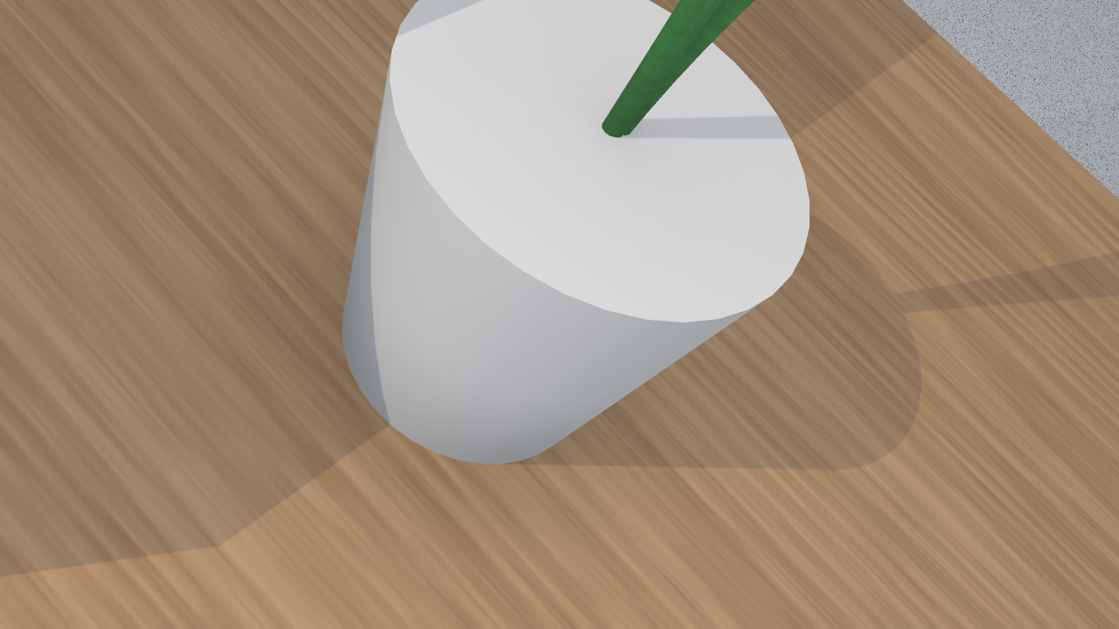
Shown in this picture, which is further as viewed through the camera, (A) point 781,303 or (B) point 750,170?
(A) point 781,303

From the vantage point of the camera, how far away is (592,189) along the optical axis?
22.1 centimetres

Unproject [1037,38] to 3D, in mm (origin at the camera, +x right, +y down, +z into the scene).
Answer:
(938, -542, 2444)

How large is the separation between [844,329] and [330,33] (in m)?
0.16

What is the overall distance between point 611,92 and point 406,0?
0.428 ft

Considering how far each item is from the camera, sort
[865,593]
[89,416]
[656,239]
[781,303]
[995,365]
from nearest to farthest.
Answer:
[656,239], [89,416], [865,593], [781,303], [995,365]

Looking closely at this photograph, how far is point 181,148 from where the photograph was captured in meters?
0.29

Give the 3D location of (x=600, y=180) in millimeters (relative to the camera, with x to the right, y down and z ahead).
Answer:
(7, -24, 223)

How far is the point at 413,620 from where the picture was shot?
24.5 cm

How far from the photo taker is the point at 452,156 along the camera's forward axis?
0.21 m

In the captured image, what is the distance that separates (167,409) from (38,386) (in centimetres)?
2.4

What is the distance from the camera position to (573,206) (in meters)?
0.22

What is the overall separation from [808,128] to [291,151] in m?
0.17

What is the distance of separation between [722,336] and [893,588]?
2.97 inches

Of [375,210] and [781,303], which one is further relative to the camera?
[781,303]

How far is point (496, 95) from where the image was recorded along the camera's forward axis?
22.4 cm

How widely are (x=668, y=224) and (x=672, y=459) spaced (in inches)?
3.46

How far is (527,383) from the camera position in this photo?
23.3cm

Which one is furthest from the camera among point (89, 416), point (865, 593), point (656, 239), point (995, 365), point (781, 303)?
point (995, 365)

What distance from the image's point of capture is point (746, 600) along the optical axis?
281 mm

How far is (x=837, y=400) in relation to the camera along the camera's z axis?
329mm

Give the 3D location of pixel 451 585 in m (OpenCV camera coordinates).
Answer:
(-0.022, 0.055, 0.253)

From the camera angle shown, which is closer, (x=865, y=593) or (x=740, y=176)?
(x=740, y=176)
